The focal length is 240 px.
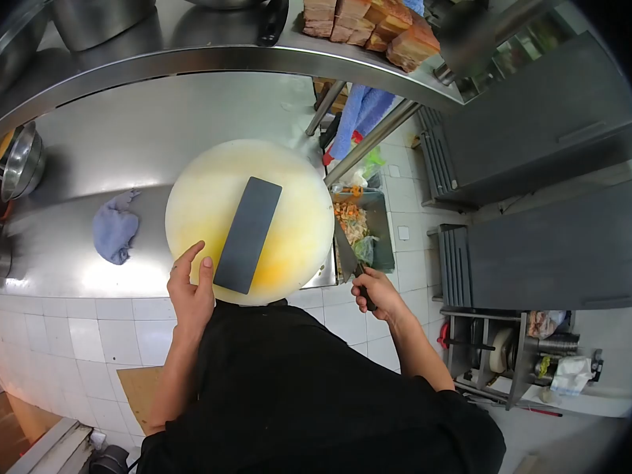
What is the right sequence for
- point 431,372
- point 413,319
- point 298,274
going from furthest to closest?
point 298,274 > point 413,319 > point 431,372

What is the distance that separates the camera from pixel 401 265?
1669 mm

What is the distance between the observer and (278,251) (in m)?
0.490

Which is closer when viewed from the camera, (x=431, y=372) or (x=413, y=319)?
(x=431, y=372)

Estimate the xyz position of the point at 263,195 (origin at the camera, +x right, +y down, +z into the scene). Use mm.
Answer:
(-101, -81, 461)

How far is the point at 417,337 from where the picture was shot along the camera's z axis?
0.405 meters

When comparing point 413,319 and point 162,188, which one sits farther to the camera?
point 162,188

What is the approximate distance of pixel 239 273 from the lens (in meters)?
0.431

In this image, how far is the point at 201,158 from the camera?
460 millimetres

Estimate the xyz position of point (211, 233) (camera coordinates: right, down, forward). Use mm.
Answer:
(-194, -8, 424)

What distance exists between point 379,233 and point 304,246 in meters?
0.595

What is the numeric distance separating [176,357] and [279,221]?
329 millimetres

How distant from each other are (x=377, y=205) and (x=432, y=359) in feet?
2.423

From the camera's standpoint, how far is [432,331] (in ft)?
5.314

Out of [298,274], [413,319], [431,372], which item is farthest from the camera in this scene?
[298,274]

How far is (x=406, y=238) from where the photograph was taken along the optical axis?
67.22 inches

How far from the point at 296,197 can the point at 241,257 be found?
175mm

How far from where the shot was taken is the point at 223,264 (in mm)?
426

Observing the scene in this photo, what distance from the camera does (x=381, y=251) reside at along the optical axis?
1.016m

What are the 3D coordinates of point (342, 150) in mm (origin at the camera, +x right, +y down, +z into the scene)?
(66, -212, 570)

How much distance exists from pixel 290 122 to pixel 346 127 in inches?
8.75

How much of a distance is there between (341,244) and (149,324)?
1209 millimetres
